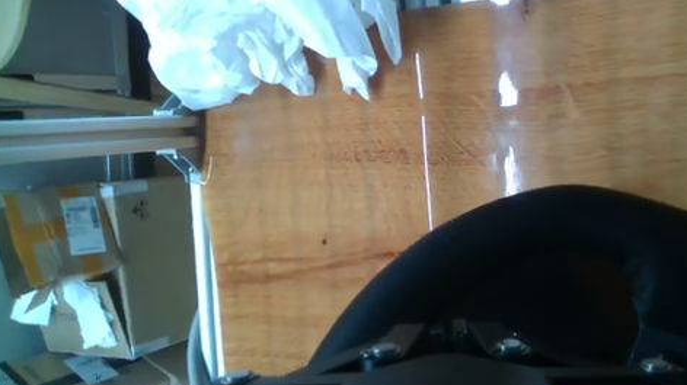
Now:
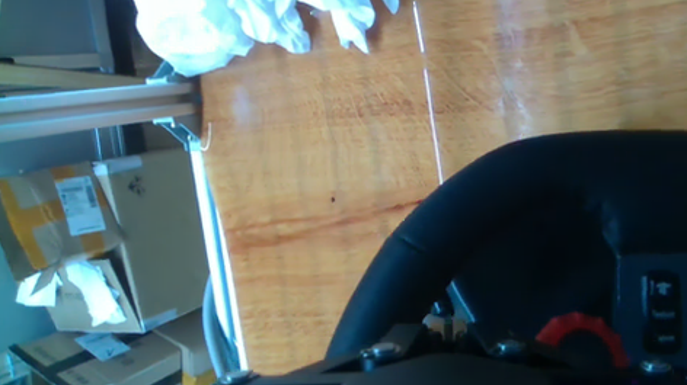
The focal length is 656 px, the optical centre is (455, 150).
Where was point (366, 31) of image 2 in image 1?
[368, 79]
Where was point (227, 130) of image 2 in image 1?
[228, 165]
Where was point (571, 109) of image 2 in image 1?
[562, 170]
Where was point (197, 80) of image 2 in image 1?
[202, 114]
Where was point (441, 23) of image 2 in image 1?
[442, 77]
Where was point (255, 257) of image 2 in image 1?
[244, 294]
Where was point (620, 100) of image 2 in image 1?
[610, 165]
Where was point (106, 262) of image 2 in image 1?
[103, 284]
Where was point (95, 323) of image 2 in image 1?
[86, 345]
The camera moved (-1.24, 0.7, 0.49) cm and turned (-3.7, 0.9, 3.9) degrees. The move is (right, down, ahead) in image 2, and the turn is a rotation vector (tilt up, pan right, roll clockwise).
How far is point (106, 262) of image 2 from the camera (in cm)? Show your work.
Match in image 1: (103, 284)
Lens distortion: small
Corrected for the turn = (103, 284) rotated by (3.7, -0.9, -3.9) degrees = (103, 265)
Shift in x = 103 - 106 = -3 px, too small to triangulate
Depth: about 143.4 cm
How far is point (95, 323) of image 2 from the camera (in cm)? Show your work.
Match in image 1: (86, 345)
Lens distortion: small
Corrected for the turn = (86, 345) rotated by (3.7, -0.9, -3.9) degrees = (92, 326)
Shift in x = 92 - 95 = -3 px, too small to triangulate
Depth: about 150.9 cm
